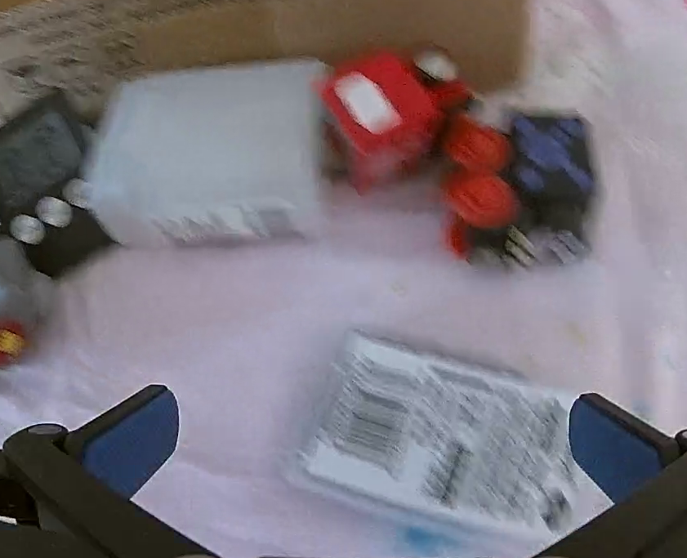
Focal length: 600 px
the flat packet at (438, 450) / pixel (140, 493) distance:
95 millimetres
depth reading for the flat packet at (438, 450):
174 millimetres
pixel (515, 342) depth from viewpoint:
186 millimetres
pixel (283, 301) observed depth:
206 millimetres
pixel (459, 42) depth value:
209 millimetres
depth at pixel (74, 162):
220 millimetres
